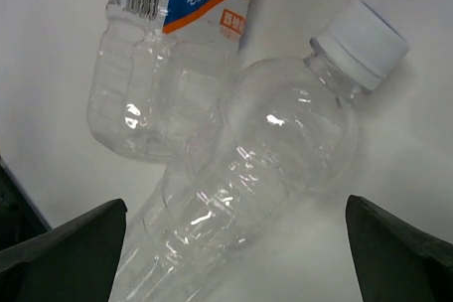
What does the white cap at 363,45 measure across? I need it in cm. Round it. Answer in a sentence. That'd be about 3 centimetres.
Quick one: depth of the white cap at 363,45? I need it in cm. Round it. Answer in a sentence. The depth is 14 centimetres.
